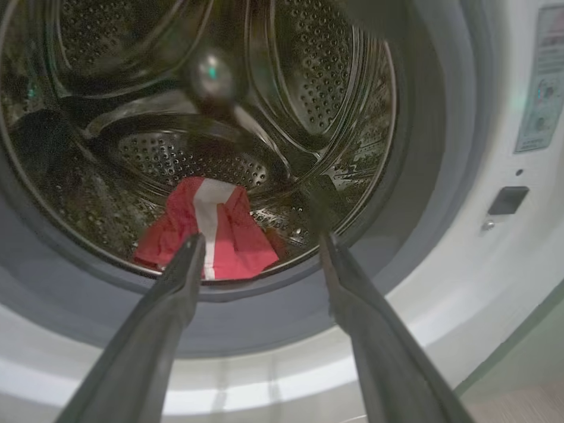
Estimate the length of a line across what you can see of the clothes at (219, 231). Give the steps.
Actual size ≈ 13.6 cm
Opposite edges: (160, 217), (272, 245)
Size in pixels = √((272 − 160)² + (245 − 217)²) = 115 px
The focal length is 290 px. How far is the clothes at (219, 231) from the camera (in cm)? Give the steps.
Depth = focal length × actual size ÷ size in pixels = 290 × 13.6 ÷ 115 = 34.3 cm
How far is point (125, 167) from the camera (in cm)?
53.8
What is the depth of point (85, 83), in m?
0.440
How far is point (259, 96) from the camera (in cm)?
48.5
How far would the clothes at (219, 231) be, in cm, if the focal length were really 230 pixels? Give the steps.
Depth = focal length × actual size ÷ size in pixels = 230 × 13.6 ÷ 115 = 27.2 cm
